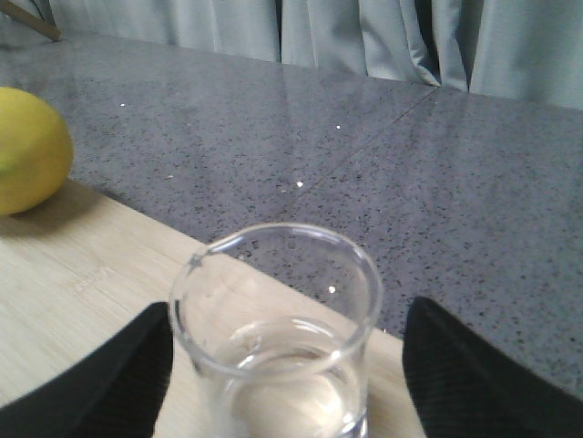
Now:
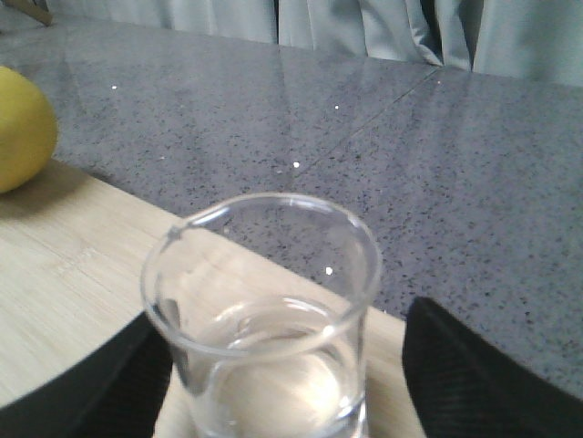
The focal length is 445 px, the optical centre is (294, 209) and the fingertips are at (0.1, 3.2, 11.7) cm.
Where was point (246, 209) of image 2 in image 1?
[259, 237]
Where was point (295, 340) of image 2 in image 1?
[304, 362]
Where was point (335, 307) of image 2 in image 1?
[340, 328]
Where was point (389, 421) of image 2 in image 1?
[388, 435]
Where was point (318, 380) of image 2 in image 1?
[323, 398]
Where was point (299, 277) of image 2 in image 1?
[304, 297]
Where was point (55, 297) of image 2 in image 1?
[74, 314]
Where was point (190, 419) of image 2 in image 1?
[203, 432]
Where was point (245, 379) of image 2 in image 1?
[255, 395]
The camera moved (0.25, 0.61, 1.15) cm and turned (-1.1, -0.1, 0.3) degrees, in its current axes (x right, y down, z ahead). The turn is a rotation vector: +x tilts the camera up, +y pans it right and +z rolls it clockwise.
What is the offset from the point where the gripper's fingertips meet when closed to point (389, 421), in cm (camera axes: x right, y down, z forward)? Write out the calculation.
In image 1: (388, 435)
Lens distortion: small
With the camera's turn undone = (388, 435) rotated by (1.1, 0.1, -0.3) degrees = (389, 424)
Shift in y = 424 - 421 = 3 px, too small to triangulate
Depth ≈ 12.2 cm
Right of the camera = (x - centre x) * depth / focal length = (389 - 294) * 12.2 / 445 = 2.6 cm
Down from the camera = (y - centre y) * depth / focal length = (421 - 209) * 12.2 / 445 = 5.8 cm
Offset = (right, down, depth) - fingertips = (2.6, 5.8, 12.2) - (0.1, 3.2, 11.7) = (2.5, 2.6, 0.5) cm
Would the fingertips close on that exact spot? no
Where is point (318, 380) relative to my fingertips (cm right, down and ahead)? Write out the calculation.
In image 1: (323, 398)
Lens distortion: small
With the camera's turn undone = (323, 398) rotated by (1.1, 0.1, -0.3) degrees = (325, 388)
Shift in y = 388 - 380 = 8 px, too small to triangulate
Depth ≈ 11.4 cm
Right of the camera = (x - centre x) * depth / focal length = (318 - 294) * 11.4 / 445 = 0.6 cm
Down from the camera = (y - centre y) * depth / focal length = (380 - 209) * 11.4 / 445 = 4.4 cm
Offset = (right, down, depth) - fingertips = (0.6, 4.4, 11.4) - (0.1, 3.2, 11.7) = (0.5, 1.2, -0.3) cm
Would the fingertips close on that exact spot? maybe
